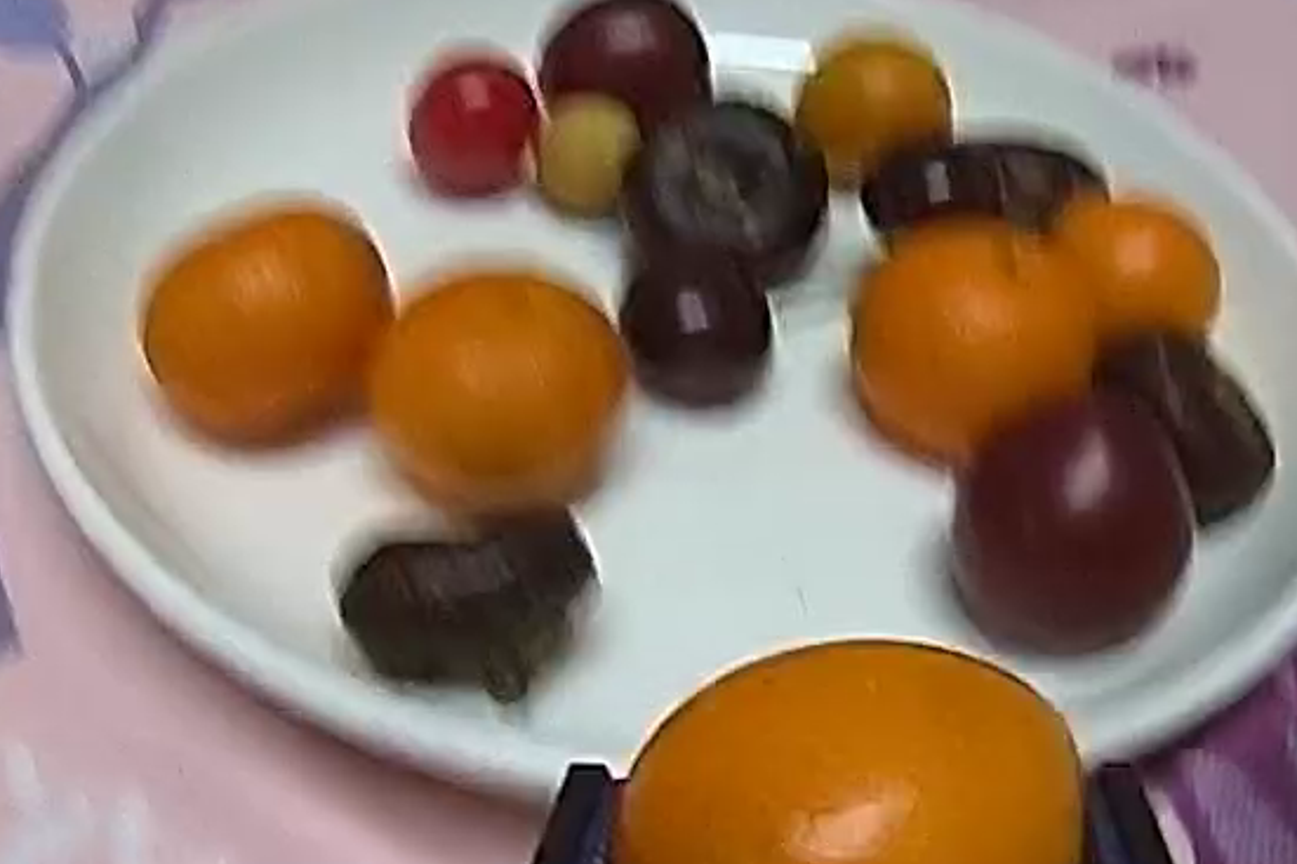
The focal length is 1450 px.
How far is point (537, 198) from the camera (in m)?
0.31
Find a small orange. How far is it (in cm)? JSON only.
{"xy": [846, 832], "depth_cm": 10.0}
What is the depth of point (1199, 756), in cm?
23.3
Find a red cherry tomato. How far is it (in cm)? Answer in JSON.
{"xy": [467, 118], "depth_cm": 28.9}
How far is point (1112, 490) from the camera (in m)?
0.22
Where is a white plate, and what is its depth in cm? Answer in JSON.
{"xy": [768, 523], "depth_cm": 24.9}
